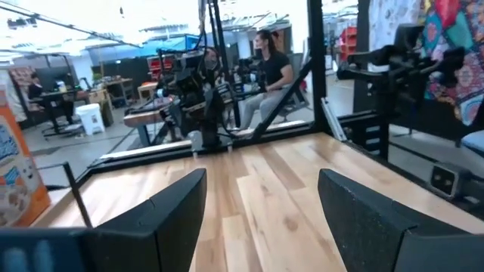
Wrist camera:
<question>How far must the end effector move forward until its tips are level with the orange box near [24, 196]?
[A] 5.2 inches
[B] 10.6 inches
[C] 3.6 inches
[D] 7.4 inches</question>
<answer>C</answer>
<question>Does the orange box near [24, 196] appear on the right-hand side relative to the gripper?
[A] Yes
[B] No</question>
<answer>B</answer>
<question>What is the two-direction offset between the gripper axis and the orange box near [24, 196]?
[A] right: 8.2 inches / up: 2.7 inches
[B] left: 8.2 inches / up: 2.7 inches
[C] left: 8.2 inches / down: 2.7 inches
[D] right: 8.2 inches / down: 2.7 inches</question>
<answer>C</answer>
